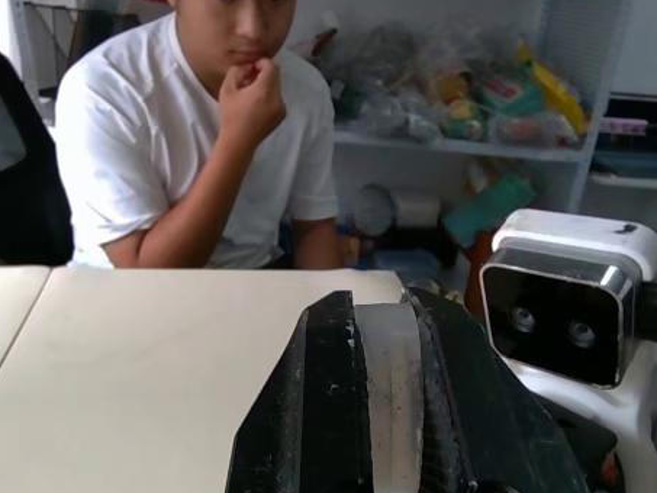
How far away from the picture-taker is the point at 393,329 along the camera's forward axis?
0.085 meters

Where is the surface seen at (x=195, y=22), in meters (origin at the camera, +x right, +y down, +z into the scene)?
(-0.183, -0.308, 0.791)

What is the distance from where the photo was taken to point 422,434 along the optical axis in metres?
0.078

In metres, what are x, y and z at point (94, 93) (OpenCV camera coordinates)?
(-0.319, -0.210, 0.781)

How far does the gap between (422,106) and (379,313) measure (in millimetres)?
1544

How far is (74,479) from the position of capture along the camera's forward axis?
35.9 centimetres

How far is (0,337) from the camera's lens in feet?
1.610

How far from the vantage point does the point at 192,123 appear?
83.9 cm

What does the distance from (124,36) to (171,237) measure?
30.3 centimetres

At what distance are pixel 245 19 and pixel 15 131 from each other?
772mm

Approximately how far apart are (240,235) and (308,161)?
0.573ft

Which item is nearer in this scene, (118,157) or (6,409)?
(6,409)

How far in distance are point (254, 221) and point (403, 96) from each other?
79.2 cm

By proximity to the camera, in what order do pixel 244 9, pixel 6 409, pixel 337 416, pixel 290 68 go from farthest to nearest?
1. pixel 290 68
2. pixel 244 9
3. pixel 6 409
4. pixel 337 416

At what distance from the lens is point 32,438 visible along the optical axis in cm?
38.8

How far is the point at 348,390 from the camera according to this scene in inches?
2.72

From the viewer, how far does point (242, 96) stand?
2.550 feet

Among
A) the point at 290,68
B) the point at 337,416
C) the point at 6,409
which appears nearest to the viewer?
the point at 337,416

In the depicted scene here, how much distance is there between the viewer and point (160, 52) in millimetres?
824

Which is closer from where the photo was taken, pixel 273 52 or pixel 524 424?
pixel 524 424

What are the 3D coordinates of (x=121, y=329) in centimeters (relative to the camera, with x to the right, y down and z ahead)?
(-19.2, 7.7, 52.2)

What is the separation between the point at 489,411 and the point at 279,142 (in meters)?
0.894
